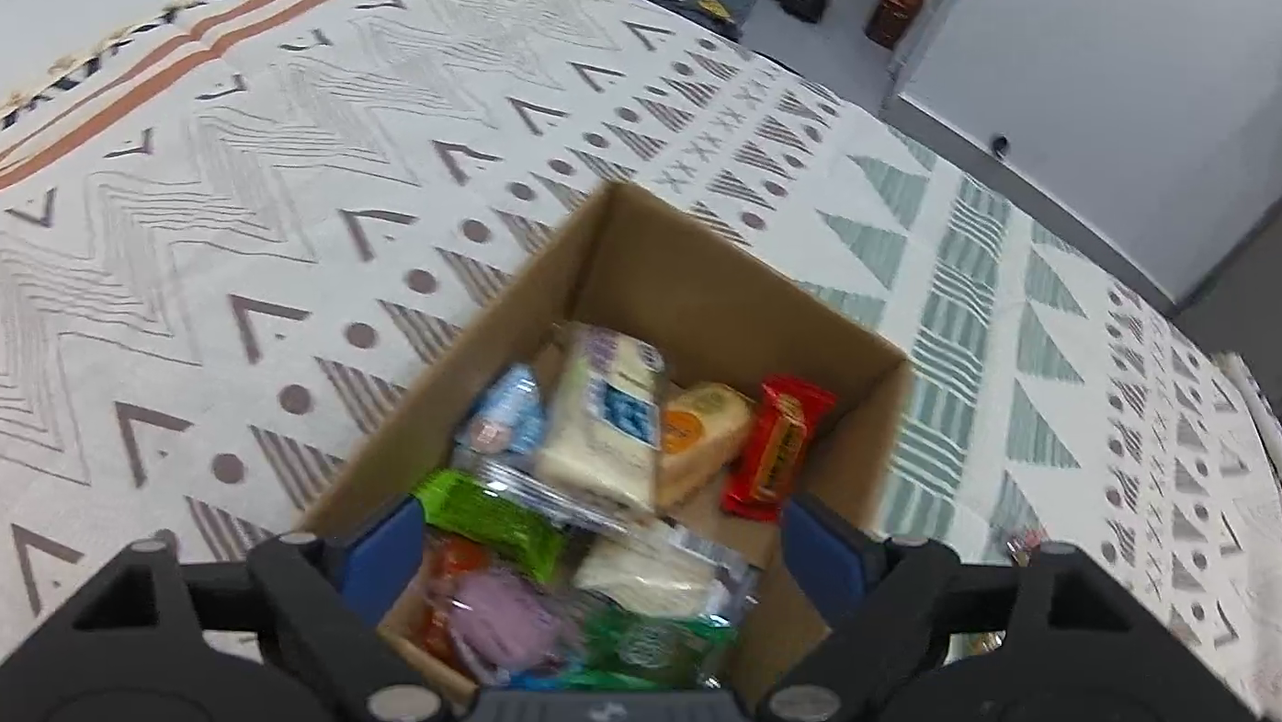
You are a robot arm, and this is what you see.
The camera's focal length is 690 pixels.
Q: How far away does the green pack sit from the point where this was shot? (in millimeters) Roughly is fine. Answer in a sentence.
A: The camera is 251 millimetres from the green pack.
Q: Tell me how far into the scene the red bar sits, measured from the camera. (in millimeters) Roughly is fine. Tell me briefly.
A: Roughly 292 millimetres.
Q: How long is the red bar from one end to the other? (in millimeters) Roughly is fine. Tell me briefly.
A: Probably 69 millimetres.
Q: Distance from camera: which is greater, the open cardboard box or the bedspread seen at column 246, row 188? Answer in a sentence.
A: The bedspread is further away.
